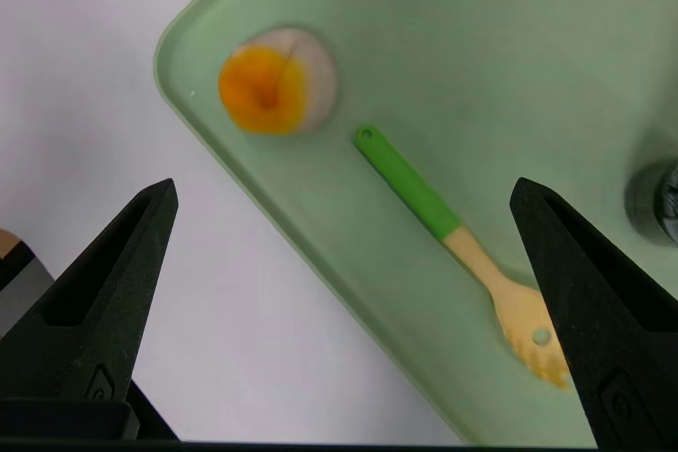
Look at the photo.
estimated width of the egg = 6.3 centimetres
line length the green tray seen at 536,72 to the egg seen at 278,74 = 14.3 centimetres
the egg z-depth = 22.8 centimetres
